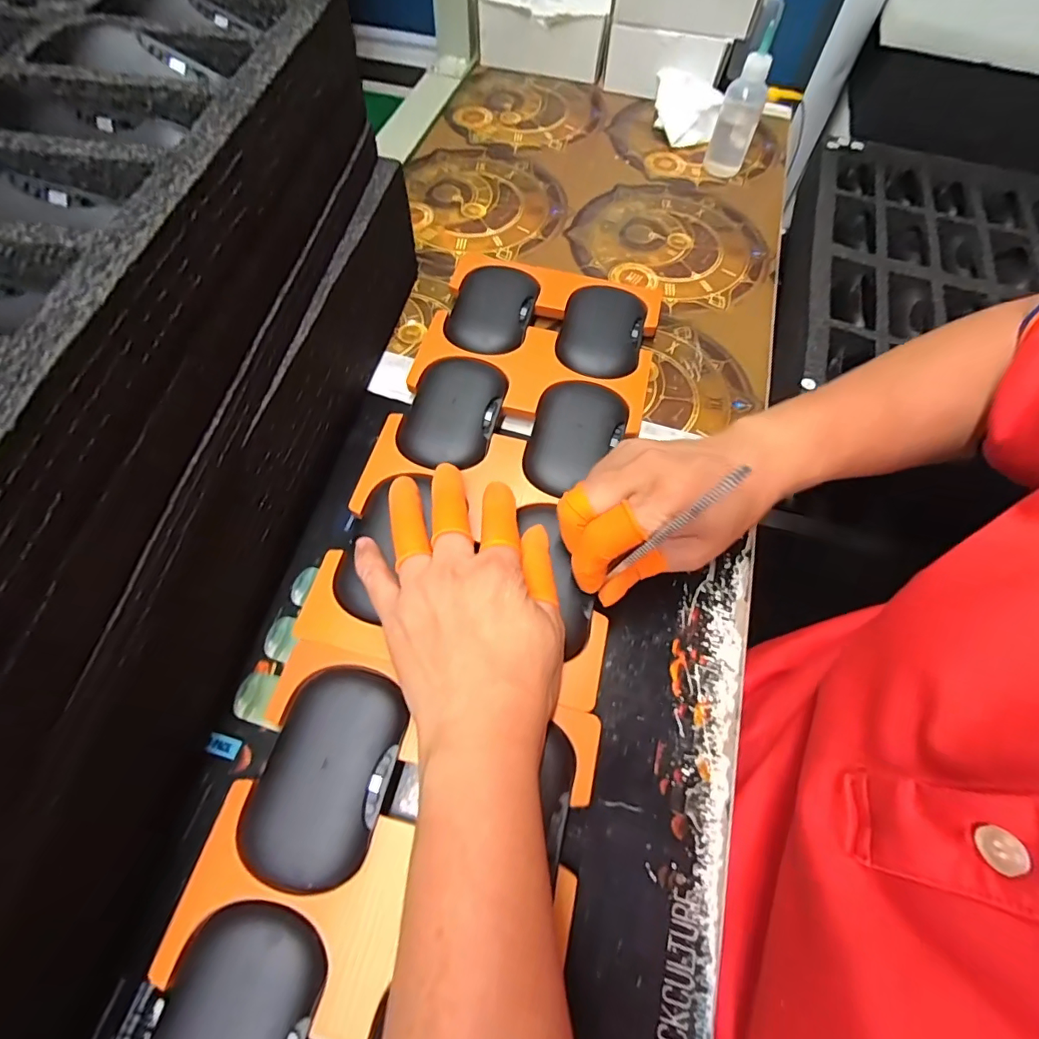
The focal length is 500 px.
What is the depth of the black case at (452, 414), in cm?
32.4
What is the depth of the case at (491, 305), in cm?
36.8
